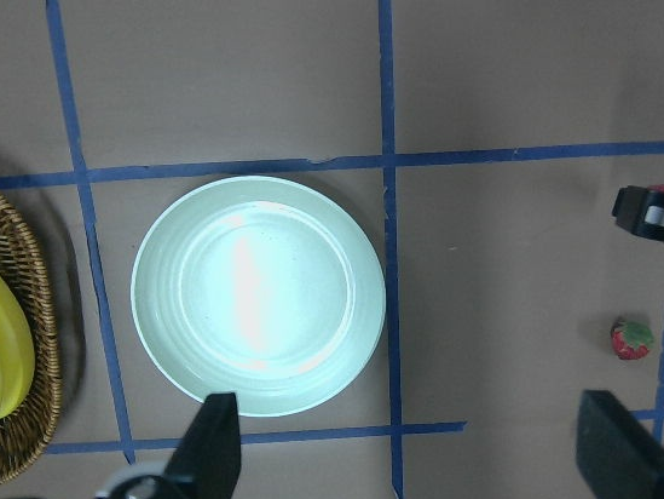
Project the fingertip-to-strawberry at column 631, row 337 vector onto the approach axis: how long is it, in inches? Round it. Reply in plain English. Still 12 inches.
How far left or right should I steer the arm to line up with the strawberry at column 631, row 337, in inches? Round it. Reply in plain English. Close to 8 inches to the right.
